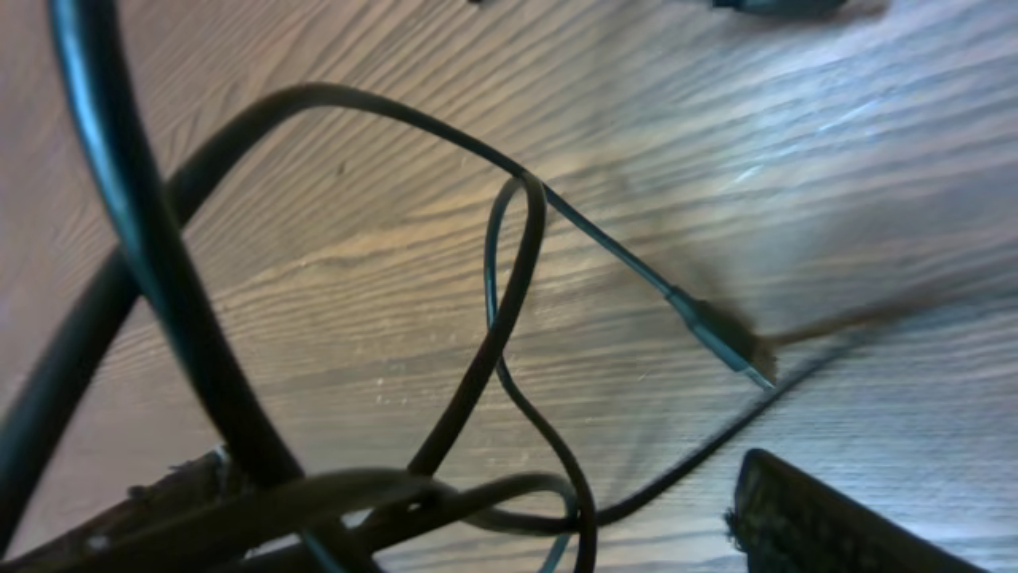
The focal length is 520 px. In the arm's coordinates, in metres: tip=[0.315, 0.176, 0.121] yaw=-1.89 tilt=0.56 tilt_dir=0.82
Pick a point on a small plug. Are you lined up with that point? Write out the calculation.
Small plug: pixel (716, 327)
Spot straight below the gripper: (668, 313)
Offset right in the image: about 0.019 m
Offset up in the image: about -0.001 m
Image right, in the arm's axes = (cos(yaw), sin(yaw)) = (cos(-1.89), sin(-1.89)) = (-0.314, -0.949)
Image up, in the arm's axes = (-sin(yaw), cos(yaw)) = (0.949, -0.314)
Move = offset right * image right + offset up * image up = 0.019 * (-0.314, -0.949) + (-0.001) * (0.949, -0.314) = (-0.007, -0.018) m
Target = tip + move = (0.315, 0.176) + (-0.007, -0.018) = (0.308, 0.158) m
Distance to move = sqrt((-0.007)^2 + (-0.018)^2) = 0.019 m
Lined up (within 0.02 m)? 0.019 < 0.02, so yes
